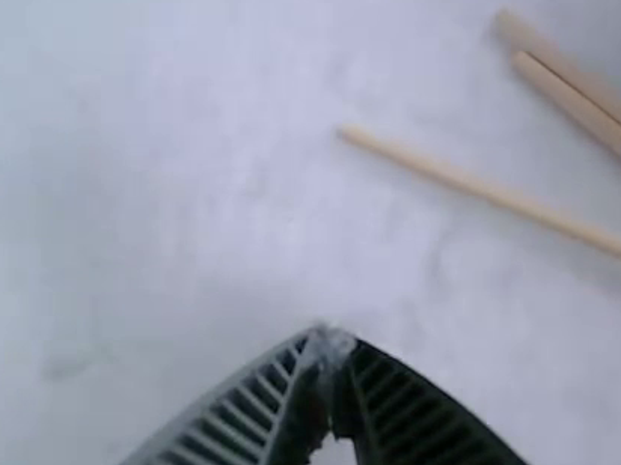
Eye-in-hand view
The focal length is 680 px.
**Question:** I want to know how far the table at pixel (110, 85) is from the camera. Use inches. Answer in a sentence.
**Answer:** The distance from the camera to the table at pixel (110, 85) is 7.8 inches.

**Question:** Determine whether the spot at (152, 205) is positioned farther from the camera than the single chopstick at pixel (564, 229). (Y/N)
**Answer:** Y.

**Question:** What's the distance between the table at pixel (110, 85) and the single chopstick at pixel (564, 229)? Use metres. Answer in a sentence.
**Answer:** In the real scene, the table at pixel (110, 85) and the single chopstick at pixel (564, 229) are separated by 0.130 metres, point to point.

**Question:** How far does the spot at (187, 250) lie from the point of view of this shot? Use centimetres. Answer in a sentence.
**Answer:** The spot at (187, 250) sits 17.3 centimetres from the camera.

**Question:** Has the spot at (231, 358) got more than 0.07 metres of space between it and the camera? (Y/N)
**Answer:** Y.

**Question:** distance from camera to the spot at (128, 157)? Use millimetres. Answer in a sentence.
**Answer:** The spot at (128, 157) appears at a camera distance of 187 millimetres.

